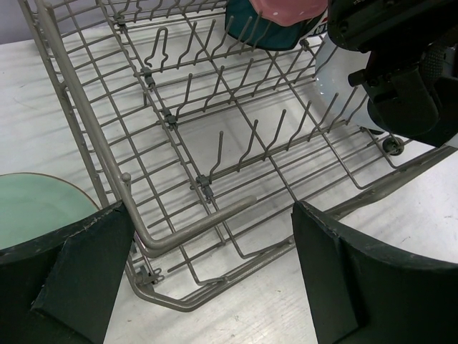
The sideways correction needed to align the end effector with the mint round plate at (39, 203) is 0.22 metres left.
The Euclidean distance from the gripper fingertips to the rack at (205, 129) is 0.30 metres.
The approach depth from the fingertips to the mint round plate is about 0.10 metres.
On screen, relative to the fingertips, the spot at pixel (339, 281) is lower.
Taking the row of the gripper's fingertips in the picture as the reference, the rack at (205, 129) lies above it.
